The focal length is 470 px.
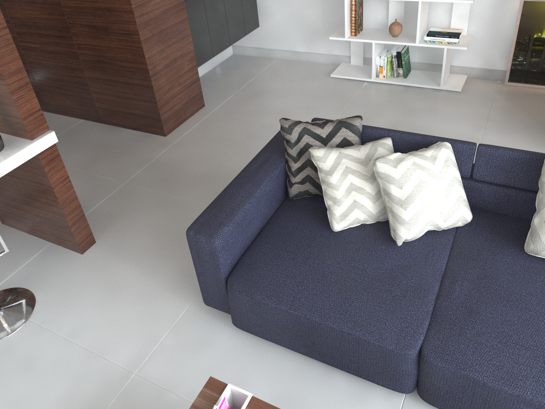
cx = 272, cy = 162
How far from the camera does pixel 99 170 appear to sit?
342 centimetres

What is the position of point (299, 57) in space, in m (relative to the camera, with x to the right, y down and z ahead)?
(0.28, -1.07, 4.77)

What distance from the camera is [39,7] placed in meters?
3.62

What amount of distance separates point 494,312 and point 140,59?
9.06 feet

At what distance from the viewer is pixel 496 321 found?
66.9 inches

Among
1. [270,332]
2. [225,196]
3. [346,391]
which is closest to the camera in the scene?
[346,391]

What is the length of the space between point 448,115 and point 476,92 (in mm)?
468

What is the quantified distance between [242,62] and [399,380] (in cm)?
376

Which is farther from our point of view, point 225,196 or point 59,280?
point 59,280

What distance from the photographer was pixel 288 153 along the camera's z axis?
2.34 meters

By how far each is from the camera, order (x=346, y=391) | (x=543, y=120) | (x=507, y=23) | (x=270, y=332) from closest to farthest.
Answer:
(x=346, y=391) < (x=270, y=332) < (x=543, y=120) < (x=507, y=23)

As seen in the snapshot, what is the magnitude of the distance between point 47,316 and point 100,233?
60 cm

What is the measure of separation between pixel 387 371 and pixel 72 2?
10.4 ft

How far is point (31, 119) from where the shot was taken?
2.24 meters

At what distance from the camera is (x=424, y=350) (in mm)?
1663

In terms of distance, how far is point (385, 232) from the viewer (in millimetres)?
2129

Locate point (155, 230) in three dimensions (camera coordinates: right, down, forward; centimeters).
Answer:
(-69, 41, 279)

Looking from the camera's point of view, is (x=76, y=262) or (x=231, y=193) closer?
(x=231, y=193)

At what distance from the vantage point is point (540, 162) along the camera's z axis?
2.02 m

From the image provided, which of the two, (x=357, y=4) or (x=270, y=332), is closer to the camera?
(x=270, y=332)

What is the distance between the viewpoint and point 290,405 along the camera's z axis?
1839mm

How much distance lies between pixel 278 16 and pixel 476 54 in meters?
1.87

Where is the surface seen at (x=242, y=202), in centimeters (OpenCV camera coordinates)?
(-14, 18, 212)
